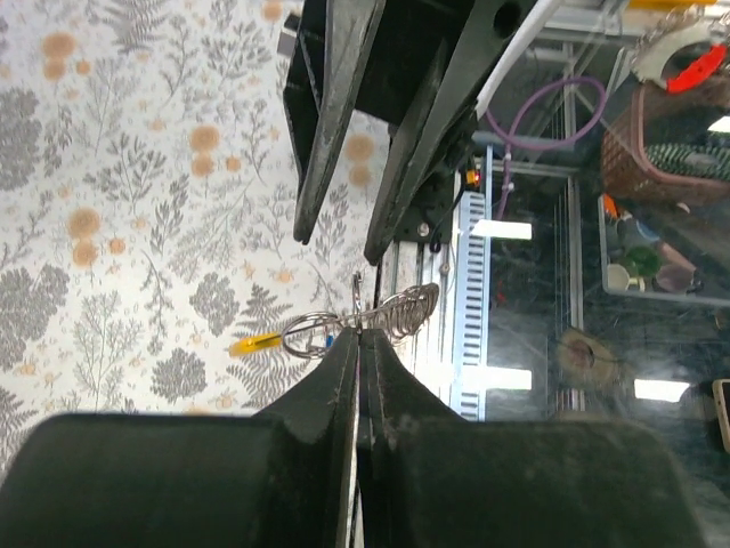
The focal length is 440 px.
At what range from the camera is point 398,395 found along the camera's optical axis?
87mm

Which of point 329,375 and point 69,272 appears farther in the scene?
point 69,272

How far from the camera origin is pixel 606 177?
575 mm

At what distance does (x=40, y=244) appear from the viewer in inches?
21.05

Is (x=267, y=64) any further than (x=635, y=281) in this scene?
Yes

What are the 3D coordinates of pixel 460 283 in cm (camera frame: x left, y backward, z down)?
(-11.0, -53.0, 0.5)

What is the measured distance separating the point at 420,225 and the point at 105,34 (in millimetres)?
527

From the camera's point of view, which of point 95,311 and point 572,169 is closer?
point 95,311

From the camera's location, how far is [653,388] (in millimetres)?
500

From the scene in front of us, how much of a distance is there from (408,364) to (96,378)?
35.1 centimetres

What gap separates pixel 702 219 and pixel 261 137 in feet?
1.896

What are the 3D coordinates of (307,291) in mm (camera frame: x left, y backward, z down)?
(71, -524, 14)

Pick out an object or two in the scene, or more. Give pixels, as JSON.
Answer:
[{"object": "keyring", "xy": [310, 338]}, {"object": "chain", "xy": [411, 306]}, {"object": "yellow key", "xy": [253, 344]}]

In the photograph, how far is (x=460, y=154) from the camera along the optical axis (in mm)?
440

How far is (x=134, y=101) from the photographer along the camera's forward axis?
59.3cm

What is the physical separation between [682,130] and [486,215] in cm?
30.9

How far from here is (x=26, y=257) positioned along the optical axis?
0.530 meters

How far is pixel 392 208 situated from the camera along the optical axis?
0.134 meters
